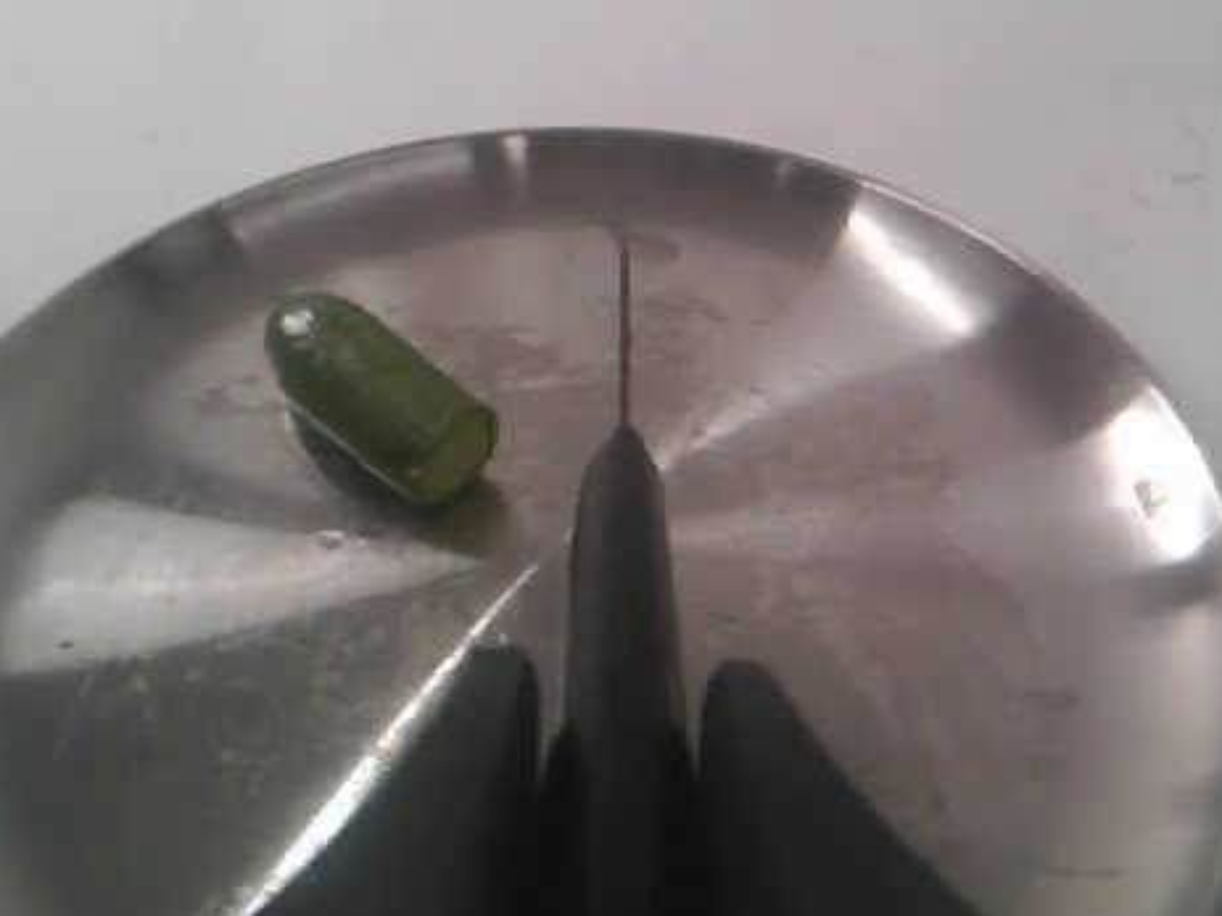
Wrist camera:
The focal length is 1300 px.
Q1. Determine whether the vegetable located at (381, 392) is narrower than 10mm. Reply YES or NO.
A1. NO

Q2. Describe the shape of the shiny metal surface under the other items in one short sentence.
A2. It is round, with a raised rim.

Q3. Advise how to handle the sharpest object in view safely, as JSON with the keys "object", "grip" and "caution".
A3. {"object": "knife", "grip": "hold it firmly by the dark handle", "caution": "keep the blade away from people and do not touch its edge"}

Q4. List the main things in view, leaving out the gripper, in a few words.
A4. Knife, cut green vegetable, metal plate

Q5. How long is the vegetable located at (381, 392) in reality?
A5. Approximately 56mm.

